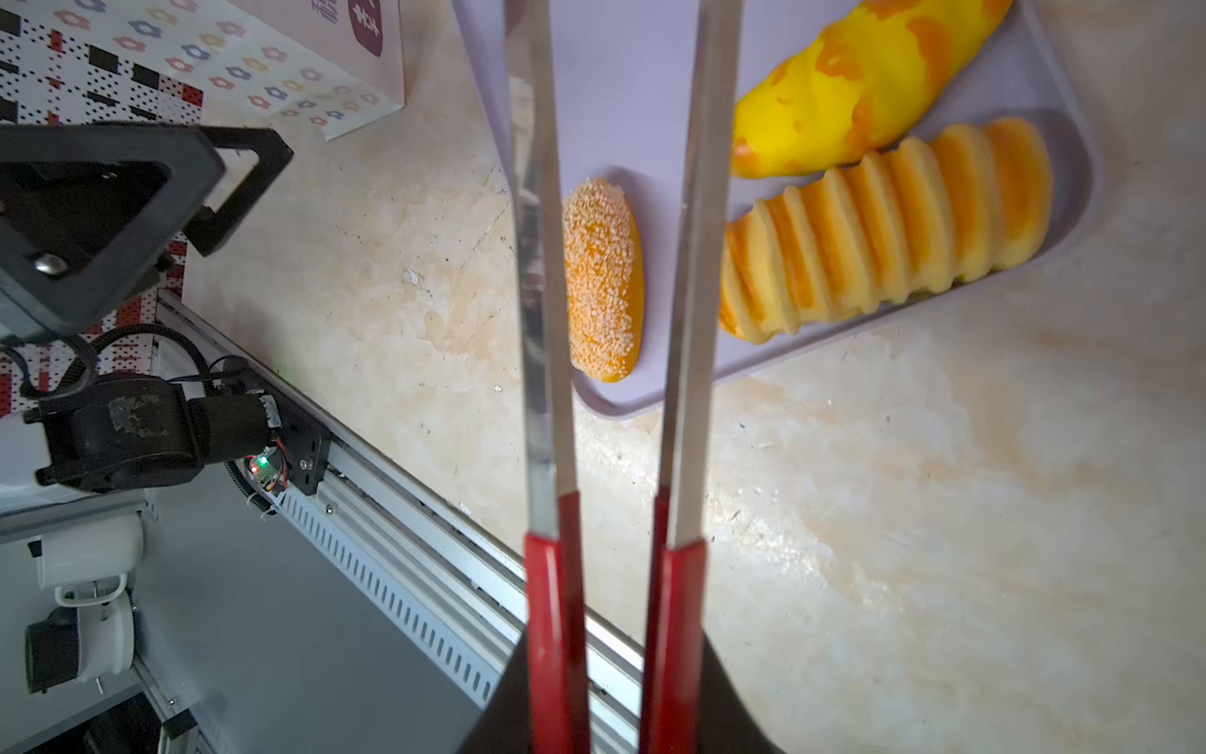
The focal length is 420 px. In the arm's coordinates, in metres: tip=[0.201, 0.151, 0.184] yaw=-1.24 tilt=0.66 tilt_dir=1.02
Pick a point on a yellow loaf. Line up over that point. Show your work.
Yellow loaf: at (936, 213)
Going straight down, the gripper lands at: (736, 465)
Error right in the picture ≈ 0.087 m
Error up in the picture ≈ 0.110 m
Picture right, in the arm's axes = (cos(yaw), sin(yaw)) = (cos(-1.24), sin(-1.24)) = (0.325, -0.946)
Picture up, in the arm's axes = (-sin(yaw), cos(yaw)) = (0.946, 0.325)
Move = error right × picture right + error up × picture up = 0.087 × (0.325, -0.946) + 0.110 × (0.946, 0.325) = (0.132, -0.047) m
Target = tip + move = (0.201, 0.151) + (0.132, -0.047) = (0.333, 0.104) m
Length of the move = √(0.132² + (-0.047)²) = 0.140 m
Lined up before moving (within 0.02 m)? 0.140 ≥ 0.02, so no
